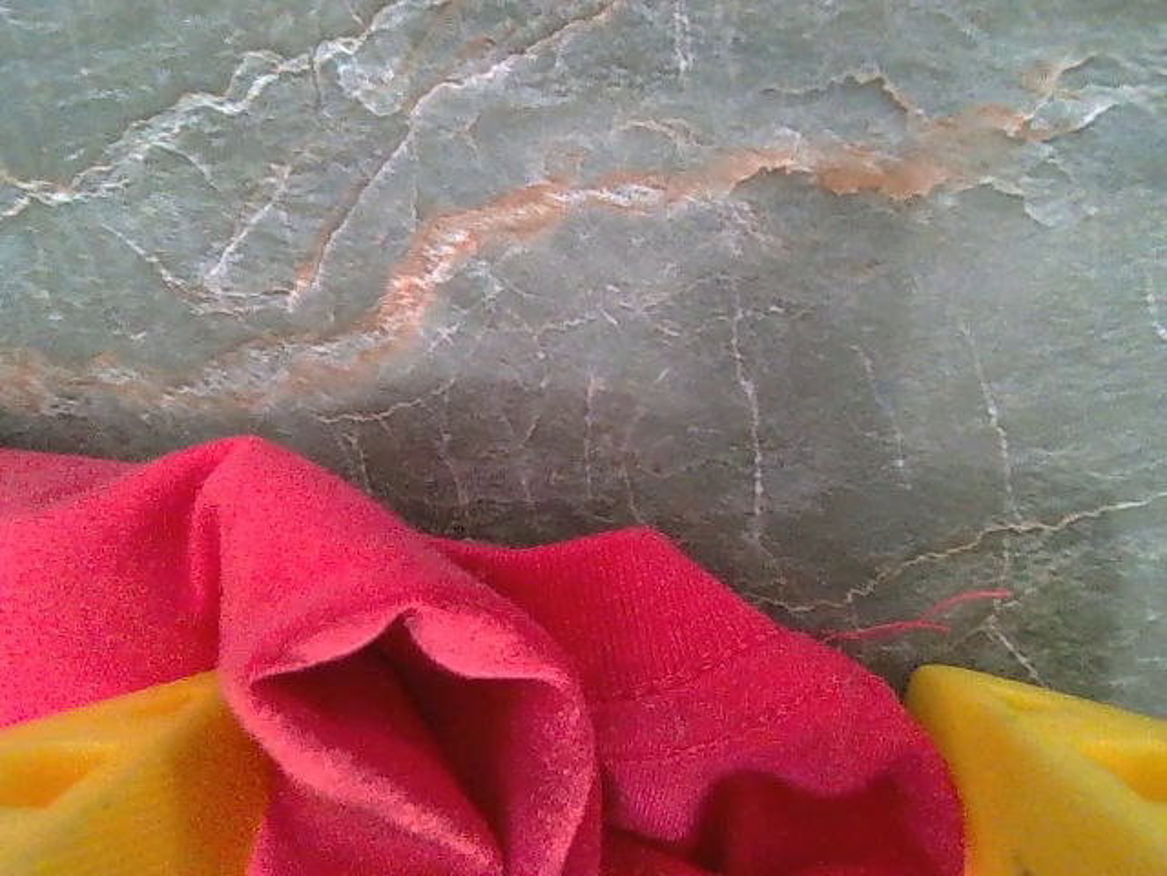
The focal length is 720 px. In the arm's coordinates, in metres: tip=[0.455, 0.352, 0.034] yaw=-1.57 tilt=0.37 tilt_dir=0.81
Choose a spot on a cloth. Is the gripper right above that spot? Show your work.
Cloth: pixel (573, 707)
Spot straight below the gripper: (593, 700)
Offset right in the image ≈ 0.003 m
Offset up in the image ≈ 0.012 m
Image right, in the arm's axes = (cos(yaw), sin(yaw)) = (cos(-1.57), sin(-1.57)) = (0.001, -1.000)
Image up, in the arm's axes = (-sin(yaw), cos(yaw)) = (1.000, 0.001)
Move = offset right · image right + offset up · image up = 0.003 · (0.001, -1.000) + 0.012 · (1.000, 0.001) = (0.012, -0.003) m
Goal = tip + move = (0.455, 0.352) + (0.012, -0.003) = (0.467, 0.349) m
Length of the move = √(0.012² + (-0.003)²) = 0.012 m
Lined up (within 0.02 m)? 0.012 < 0.02, so yes
